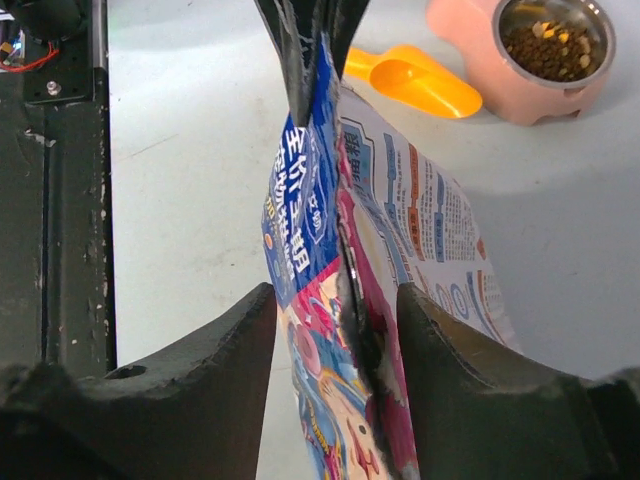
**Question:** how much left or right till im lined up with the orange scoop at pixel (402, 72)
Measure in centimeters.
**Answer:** It's 7.1cm to the right.

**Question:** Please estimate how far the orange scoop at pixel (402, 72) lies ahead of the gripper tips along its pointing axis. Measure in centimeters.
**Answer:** Roughly 34.7cm.

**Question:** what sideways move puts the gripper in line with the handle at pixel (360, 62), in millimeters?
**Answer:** It comes to 26mm to the right.

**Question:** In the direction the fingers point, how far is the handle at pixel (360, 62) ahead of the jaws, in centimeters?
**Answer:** About 35.5cm.

